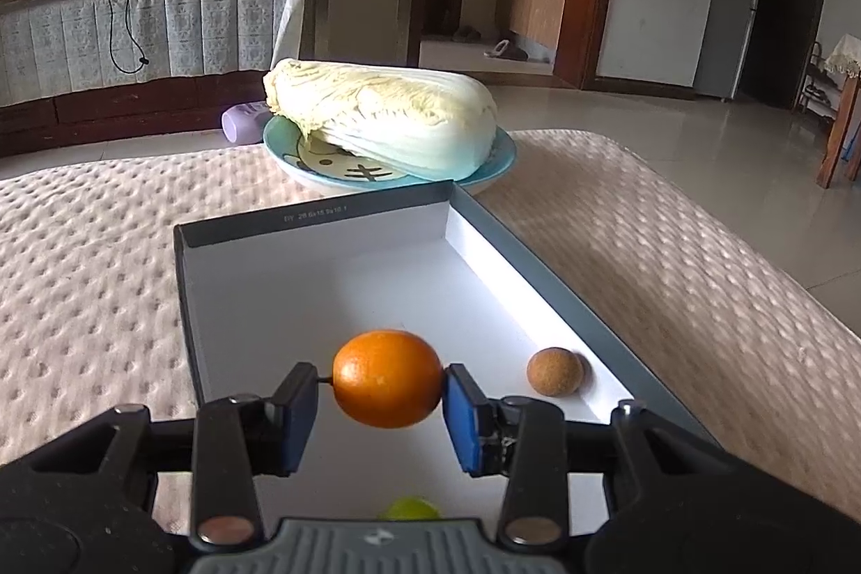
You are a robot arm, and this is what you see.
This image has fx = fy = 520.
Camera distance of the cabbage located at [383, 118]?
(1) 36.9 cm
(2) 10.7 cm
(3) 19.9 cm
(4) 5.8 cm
(1) 36.9 cm
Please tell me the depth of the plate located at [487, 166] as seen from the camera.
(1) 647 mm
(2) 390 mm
(2) 390 mm
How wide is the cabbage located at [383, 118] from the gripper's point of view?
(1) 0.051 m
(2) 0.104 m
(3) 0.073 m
(3) 0.073 m
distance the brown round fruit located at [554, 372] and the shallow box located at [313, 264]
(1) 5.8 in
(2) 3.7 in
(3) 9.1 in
(1) 5.8 in
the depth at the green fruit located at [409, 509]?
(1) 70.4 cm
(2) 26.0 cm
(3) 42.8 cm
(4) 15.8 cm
(4) 15.8 cm
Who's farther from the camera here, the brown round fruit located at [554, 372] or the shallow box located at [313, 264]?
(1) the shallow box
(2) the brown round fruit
(1) the shallow box
